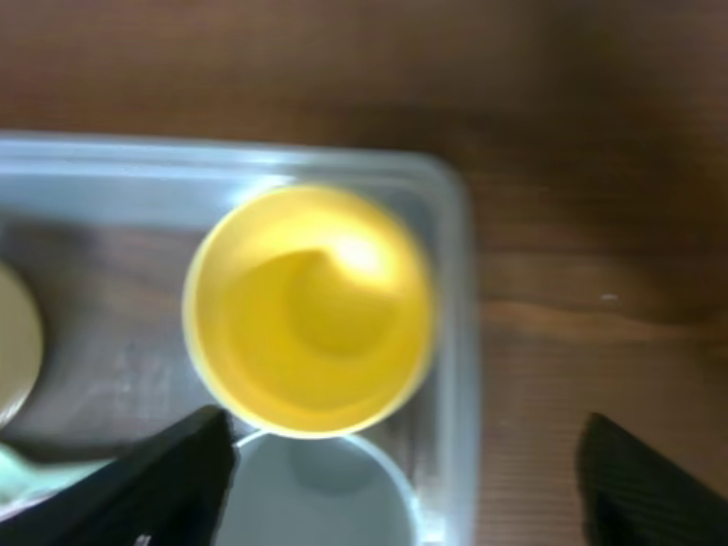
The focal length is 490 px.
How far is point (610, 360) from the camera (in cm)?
25.8
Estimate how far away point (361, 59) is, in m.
0.27
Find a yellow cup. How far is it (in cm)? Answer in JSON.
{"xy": [340, 373], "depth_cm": 17.0}
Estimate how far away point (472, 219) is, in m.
0.26
